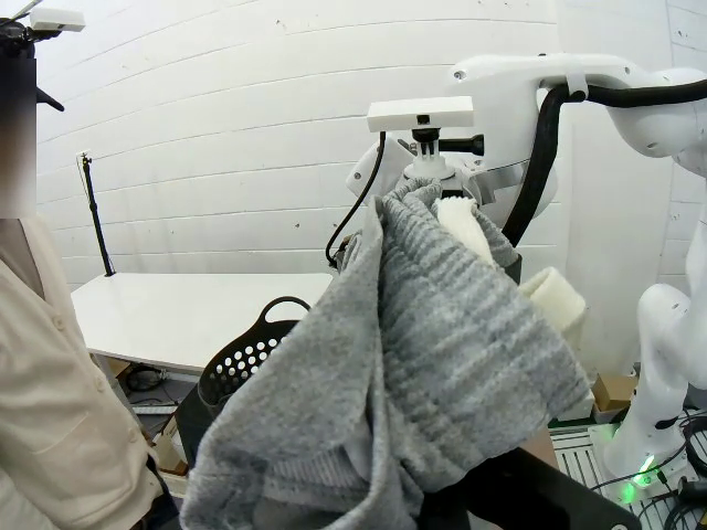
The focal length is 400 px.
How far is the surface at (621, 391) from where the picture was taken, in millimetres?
1415 mm.
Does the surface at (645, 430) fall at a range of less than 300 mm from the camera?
No.
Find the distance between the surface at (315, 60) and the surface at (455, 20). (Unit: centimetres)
62.4 cm.
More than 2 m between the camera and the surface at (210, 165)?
No.
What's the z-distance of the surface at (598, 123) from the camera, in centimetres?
137.9 cm.
